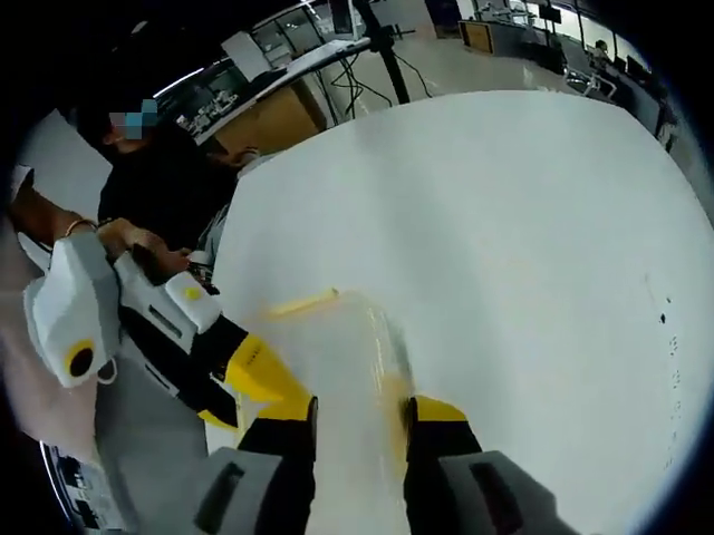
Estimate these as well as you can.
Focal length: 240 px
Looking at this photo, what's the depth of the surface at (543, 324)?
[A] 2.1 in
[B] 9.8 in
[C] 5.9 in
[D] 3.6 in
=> [C] 5.9 in
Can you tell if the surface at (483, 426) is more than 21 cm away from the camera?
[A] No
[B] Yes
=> [A] No
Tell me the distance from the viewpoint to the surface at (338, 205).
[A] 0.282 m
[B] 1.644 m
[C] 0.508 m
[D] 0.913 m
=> [A] 0.282 m
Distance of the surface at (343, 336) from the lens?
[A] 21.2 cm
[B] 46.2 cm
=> [A] 21.2 cm
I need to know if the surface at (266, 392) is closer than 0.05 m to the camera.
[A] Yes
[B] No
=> [B] No
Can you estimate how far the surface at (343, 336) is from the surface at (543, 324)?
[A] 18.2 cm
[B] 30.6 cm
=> [A] 18.2 cm
